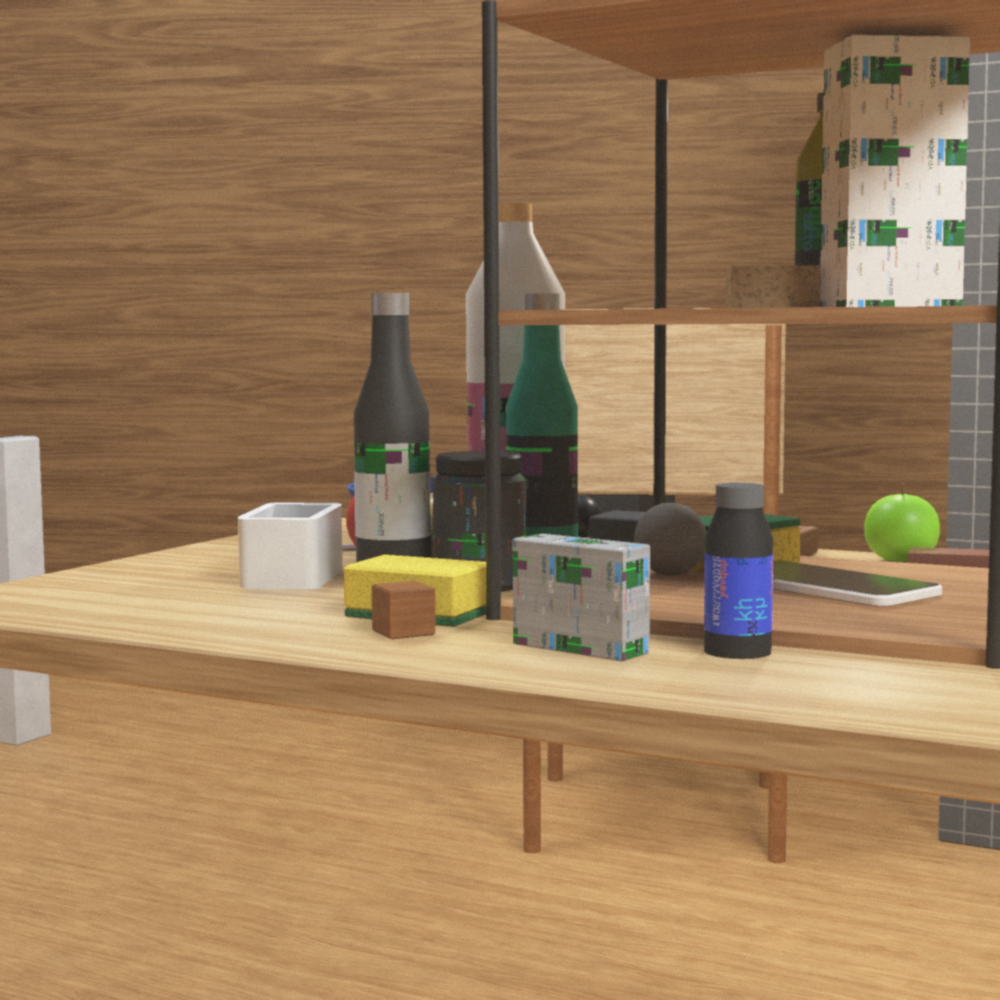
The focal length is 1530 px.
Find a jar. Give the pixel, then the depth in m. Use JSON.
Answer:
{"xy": [468, 508], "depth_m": 1.171}

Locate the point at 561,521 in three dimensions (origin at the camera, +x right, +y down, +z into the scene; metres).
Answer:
(0.051, 0.018, 1.267)

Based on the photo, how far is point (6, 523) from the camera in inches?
117.40

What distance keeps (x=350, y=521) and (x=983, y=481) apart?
134.6 cm

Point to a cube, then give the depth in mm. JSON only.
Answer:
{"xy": [403, 609], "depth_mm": 1015}

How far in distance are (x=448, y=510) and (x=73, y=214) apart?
10.192 ft

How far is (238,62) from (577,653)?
324.7 centimetres

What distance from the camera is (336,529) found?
127.6 centimetres

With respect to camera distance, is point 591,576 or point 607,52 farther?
point 607,52

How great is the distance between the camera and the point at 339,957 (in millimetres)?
2018

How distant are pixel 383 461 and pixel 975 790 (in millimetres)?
564

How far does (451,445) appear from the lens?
3935 millimetres

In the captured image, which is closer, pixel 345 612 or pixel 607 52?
pixel 345 612

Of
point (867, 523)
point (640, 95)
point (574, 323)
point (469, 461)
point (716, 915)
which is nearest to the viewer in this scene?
point (574, 323)

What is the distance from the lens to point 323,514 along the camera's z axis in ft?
4.038

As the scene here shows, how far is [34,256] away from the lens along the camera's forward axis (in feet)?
13.200

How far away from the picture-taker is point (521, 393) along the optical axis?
126.1cm

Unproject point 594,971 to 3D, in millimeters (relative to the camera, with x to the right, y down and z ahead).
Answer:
(121, 605, 1969)

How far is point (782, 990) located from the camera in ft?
6.267
